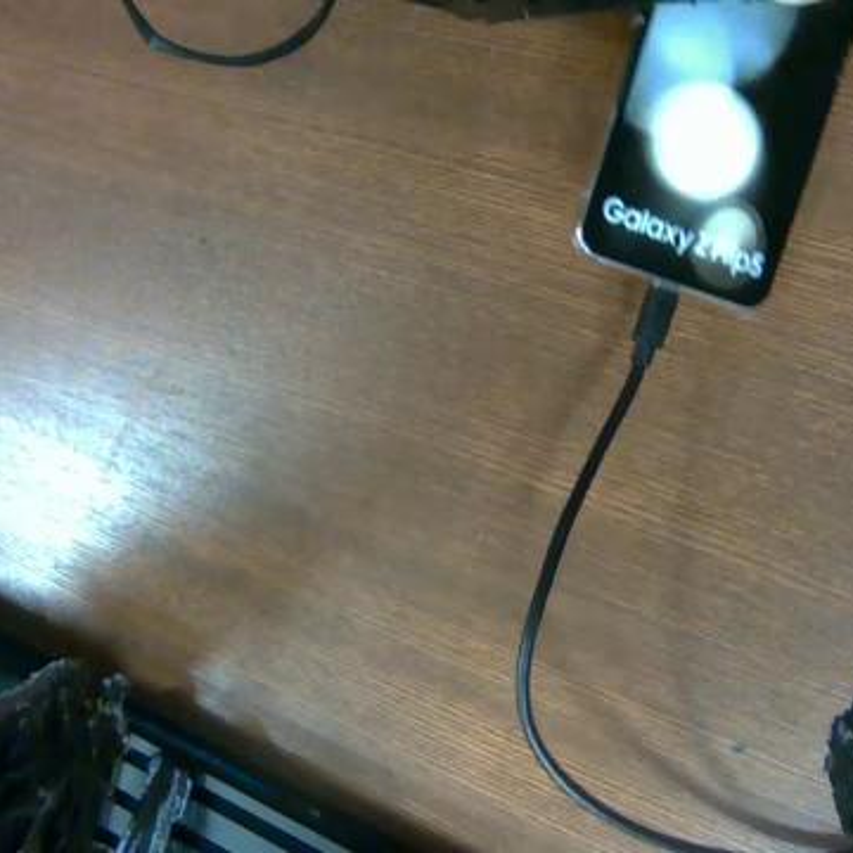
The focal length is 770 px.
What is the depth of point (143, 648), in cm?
34.0
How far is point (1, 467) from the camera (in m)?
0.361
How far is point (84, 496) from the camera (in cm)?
34.7
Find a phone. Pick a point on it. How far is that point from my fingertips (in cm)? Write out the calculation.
Where the fingertips would meet: pixel (482, 707), depth ≈ 9.5 cm
Phone: pixel (735, 69), depth ≈ 23.7 cm
Ahead = object depth − fingertip depth = 23.7 − 9.5 = 14.2 cm
Right of the fingertips ≈ 7.8 cm
Down from the fingertips ≈ -14.5 cm
Distance = √(ahead² + right² + down²) = √(14.2² + 7.8² + (-14.5)²) = 21.7 cm
